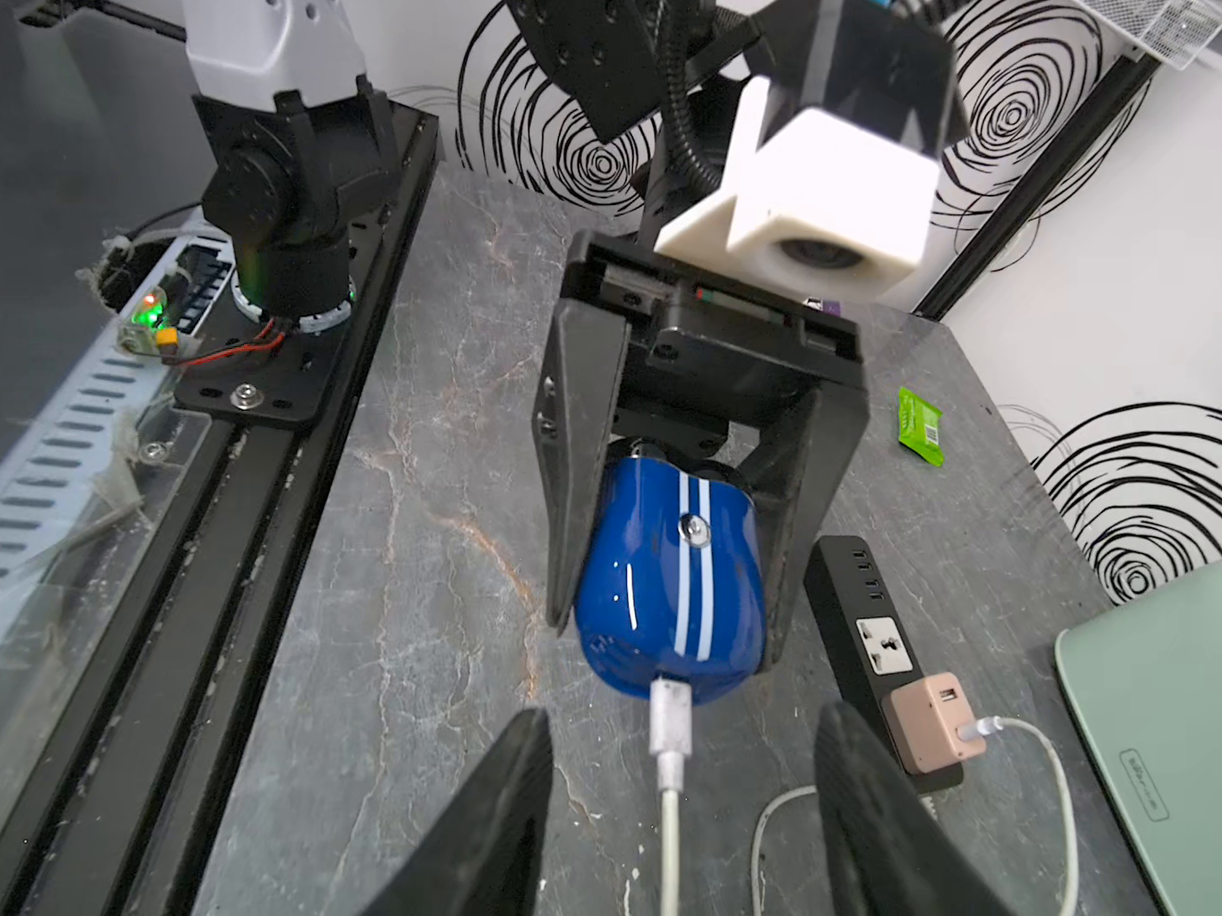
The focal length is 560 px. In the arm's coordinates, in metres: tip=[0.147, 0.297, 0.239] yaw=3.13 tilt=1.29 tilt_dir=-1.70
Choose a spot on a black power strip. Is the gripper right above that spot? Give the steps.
Black power strip: at (855, 607)
Going straight down, the gripper lands at: (489, 913)
Gap right in the image ~ 0.208 m
Gap up in the image ~ 0.163 m
Image right, in the arm's axes = (cos(yaw), sin(yaw)) = (cos(3.13), sin(3.13)) = (-1.000, 0.012)
Image up, in the arm's axes = (-sin(yaw), cos(yaw)) = (-0.012, -1.000)
Move = gap right * image right + gap up * image up = 0.208 * (-1.000, 0.012) + 0.163 * (-0.012, -1.000) = (-0.210, -0.161) m
Goal = tip + move = (0.147, 0.297) + (-0.210, -0.161) = (-0.063, 0.136) m
Distance to move = sqrt((-0.210)**2 + (-0.161)**2) = 0.265 m
Lined up (within 0.02 m)? 0.265 >= 0.02, so no
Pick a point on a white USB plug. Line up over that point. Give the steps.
White USB plug: at (671, 718)
Going straight down, the gripper lands at: (489, 913)
Gap right in the image ~ 0.012 m
Gap up in the image ~ 0.017 m
Image right, in the arm's axes = (cos(yaw), sin(yaw)) = (cos(3.13), sin(3.13)) = (-1.000, 0.012)
Image up, in the arm's axes = (-sin(yaw), cos(yaw)) = (-0.012, -1.000)
Move = gap right * image right + gap up * image up = 0.012 * (-1.000, 0.012) + 0.017 * (-0.012, -1.000) = (-0.012, -0.017) m
Goal = tip + move = (0.147, 0.297) + (-0.012, -0.017) = (0.135, 0.280) m
Distance to move = sqrt((-0.012)**2 + (-0.017)**2) = 0.021 m
Lined up to begin with (within 0.02 m)? 0.021 >= 0.02, so no
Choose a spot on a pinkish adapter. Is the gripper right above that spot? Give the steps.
Pinkish adapter: at (933, 714)
Going straight down, the gripper lands at: (489, 913)
Gap right in the image ~ 0.213 m
Gap up in the image ~ 0.084 m
Image right, in the arm's axes = (cos(yaw), sin(yaw)) = (cos(3.13), sin(3.13)) = (-1.000, 0.012)
Image up, in the arm's axes = (-sin(yaw), cos(yaw)) = (-0.012, -1.000)
Move = gap right * image right + gap up * image up = 0.213 * (-1.000, 0.012) + 0.084 * (-0.012, -1.000) = (-0.214, -0.081) m
Goal = tip + move = (0.147, 0.297) + (-0.214, -0.081) = (-0.067, 0.216) m
Distance to move = sqrt((-0.214)**2 + (-0.081)**2) = 0.229 m
Lined up (within 0.02 m)? 0.229 >= 0.02, so no
